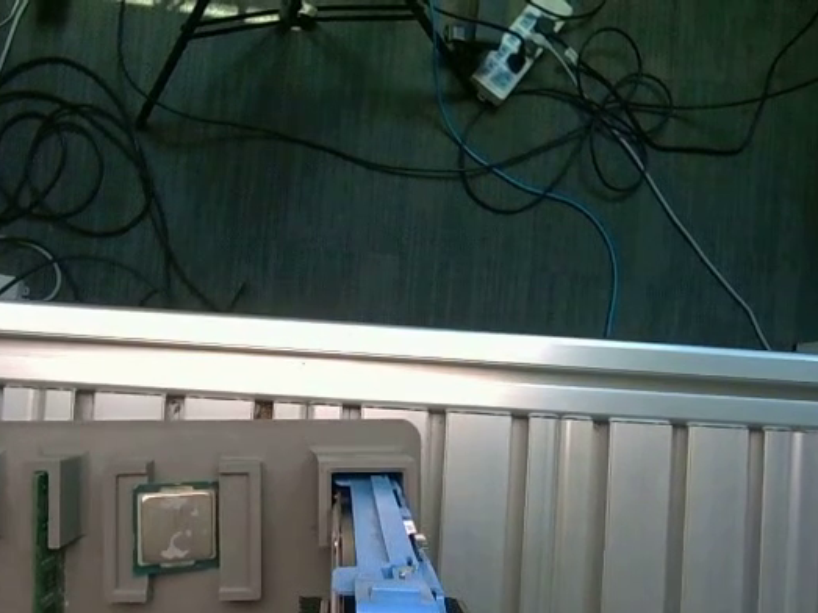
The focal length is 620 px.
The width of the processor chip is 3 cm.
